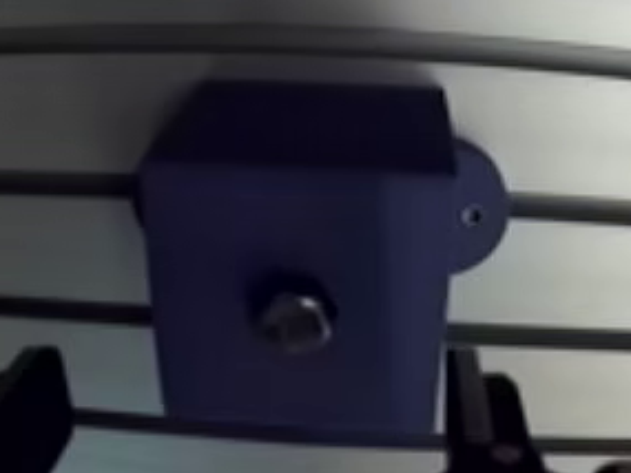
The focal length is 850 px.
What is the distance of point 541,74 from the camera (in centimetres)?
24.7

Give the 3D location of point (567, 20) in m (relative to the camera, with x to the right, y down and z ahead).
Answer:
(0.073, -0.065, 0.238)

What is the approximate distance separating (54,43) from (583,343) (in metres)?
0.210

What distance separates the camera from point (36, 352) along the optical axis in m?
0.163

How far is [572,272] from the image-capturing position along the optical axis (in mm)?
276

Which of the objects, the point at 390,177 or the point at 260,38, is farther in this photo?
the point at 260,38

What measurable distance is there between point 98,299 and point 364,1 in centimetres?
14.1

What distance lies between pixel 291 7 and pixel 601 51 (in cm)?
9.5

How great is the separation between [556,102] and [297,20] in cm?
8.2

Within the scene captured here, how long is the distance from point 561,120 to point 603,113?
0.014 meters

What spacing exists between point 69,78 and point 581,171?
0.165 meters

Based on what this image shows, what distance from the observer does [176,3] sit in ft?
0.812

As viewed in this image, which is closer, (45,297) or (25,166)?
(25,166)

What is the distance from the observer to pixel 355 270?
20.3 centimetres

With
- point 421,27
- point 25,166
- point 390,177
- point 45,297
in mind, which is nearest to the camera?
point 390,177

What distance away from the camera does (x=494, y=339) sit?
29.4 cm

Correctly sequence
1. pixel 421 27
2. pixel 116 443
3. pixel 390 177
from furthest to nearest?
1. pixel 116 443
2. pixel 421 27
3. pixel 390 177

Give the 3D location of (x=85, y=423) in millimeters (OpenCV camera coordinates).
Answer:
(-94, 74, 328)

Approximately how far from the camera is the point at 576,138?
255 millimetres

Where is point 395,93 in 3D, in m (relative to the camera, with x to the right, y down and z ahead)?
(0.023, -0.042, 0.245)

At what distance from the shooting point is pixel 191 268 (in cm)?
20.6

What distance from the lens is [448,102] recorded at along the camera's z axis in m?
0.254

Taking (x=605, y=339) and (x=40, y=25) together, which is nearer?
(x=40, y=25)
